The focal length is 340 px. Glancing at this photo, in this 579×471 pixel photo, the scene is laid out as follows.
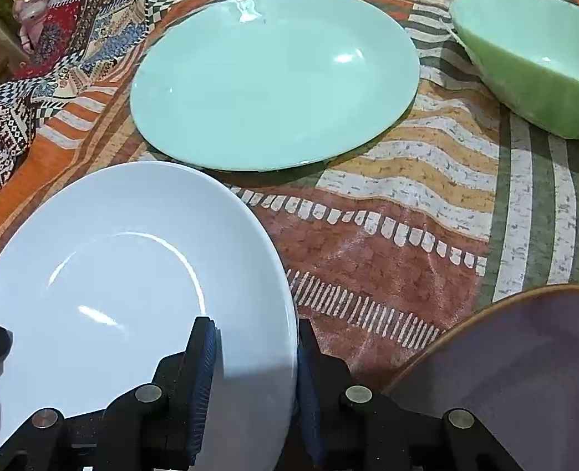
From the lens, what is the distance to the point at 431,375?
0.096m

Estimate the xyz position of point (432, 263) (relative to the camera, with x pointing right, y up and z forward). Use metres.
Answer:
(0.057, -0.011, 0.128)

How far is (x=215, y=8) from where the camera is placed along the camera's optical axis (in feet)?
0.744

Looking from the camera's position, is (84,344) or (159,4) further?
(159,4)

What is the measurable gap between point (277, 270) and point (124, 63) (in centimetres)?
36.6

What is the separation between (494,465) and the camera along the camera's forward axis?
0.168 ft

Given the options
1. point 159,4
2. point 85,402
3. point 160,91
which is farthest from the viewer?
point 159,4

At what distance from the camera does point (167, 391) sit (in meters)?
0.075

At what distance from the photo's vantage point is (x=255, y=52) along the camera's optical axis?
0.214 meters

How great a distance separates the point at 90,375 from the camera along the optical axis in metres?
0.129

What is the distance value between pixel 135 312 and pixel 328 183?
10.5cm

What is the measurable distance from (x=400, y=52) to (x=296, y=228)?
0.442 ft

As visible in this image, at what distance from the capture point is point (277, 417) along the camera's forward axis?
0.093m

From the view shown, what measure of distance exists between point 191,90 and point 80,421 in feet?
0.649

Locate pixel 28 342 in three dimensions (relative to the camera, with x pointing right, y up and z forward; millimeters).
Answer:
(-137, -57, 137)

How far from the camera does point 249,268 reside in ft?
0.400

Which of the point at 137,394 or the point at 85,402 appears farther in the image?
the point at 85,402

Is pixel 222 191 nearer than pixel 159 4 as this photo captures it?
Yes

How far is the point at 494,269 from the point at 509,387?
49 millimetres

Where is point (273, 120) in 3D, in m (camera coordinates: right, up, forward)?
(-0.008, 0.063, 0.182)

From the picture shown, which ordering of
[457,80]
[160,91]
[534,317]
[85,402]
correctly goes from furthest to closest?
[160,91] > [457,80] > [85,402] > [534,317]

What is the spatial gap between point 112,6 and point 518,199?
662 millimetres

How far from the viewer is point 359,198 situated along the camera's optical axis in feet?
0.482
